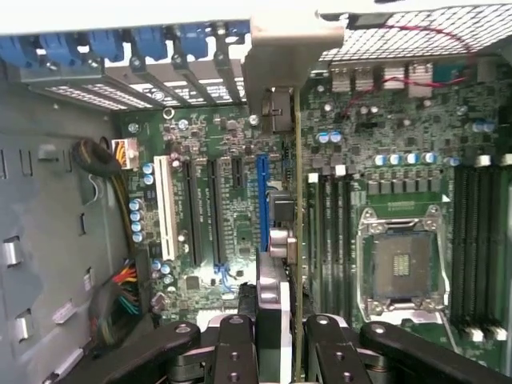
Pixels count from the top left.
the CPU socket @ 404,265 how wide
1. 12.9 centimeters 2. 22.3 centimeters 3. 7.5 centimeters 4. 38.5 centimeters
3. 7.5 centimeters

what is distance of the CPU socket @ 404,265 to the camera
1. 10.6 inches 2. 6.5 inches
1. 10.6 inches

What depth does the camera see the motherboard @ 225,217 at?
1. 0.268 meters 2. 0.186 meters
1. 0.268 meters

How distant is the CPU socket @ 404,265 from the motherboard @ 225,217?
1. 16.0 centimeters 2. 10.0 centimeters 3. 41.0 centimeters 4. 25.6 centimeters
1. 16.0 centimeters

